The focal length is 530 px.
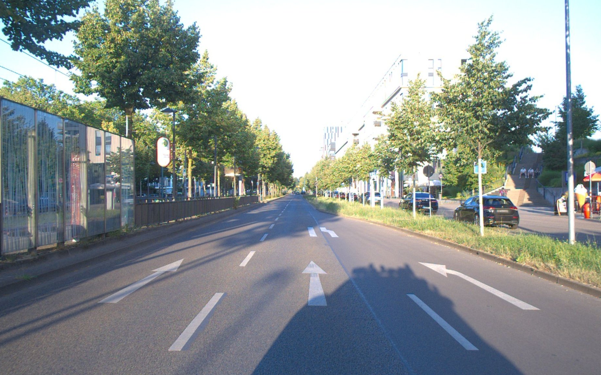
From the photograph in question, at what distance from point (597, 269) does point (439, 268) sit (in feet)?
9.92

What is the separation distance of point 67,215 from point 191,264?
2.87 m

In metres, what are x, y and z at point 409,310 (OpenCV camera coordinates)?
(1.48, 1.59, 7.11)

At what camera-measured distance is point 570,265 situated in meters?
9.82

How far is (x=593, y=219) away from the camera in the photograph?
89.5 ft

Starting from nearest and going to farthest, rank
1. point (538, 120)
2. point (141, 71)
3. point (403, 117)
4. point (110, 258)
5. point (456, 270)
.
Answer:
1. point (456, 270)
2. point (110, 258)
3. point (141, 71)
4. point (538, 120)
5. point (403, 117)

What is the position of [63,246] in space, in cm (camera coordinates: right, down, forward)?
(-504, 119, 1123)

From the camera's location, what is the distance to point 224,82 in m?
27.2

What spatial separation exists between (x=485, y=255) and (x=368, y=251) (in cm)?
305

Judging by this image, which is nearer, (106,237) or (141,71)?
(106,237)

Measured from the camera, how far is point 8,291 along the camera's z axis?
7.73 metres

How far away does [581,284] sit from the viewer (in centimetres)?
884

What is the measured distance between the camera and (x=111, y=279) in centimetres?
936

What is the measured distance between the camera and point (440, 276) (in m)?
10.2

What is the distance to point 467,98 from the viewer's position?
59.5 feet

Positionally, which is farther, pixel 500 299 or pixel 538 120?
pixel 538 120

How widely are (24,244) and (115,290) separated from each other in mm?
2444

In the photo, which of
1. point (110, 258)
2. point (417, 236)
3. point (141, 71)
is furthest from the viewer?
point (417, 236)

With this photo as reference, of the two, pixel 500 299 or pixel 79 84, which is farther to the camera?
pixel 79 84

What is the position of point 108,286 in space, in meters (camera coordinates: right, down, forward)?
(-3.17, 1.56, 8.72)

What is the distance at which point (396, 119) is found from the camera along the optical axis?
2732cm

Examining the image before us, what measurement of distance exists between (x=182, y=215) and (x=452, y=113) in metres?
11.7

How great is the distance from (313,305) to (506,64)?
39.4 ft
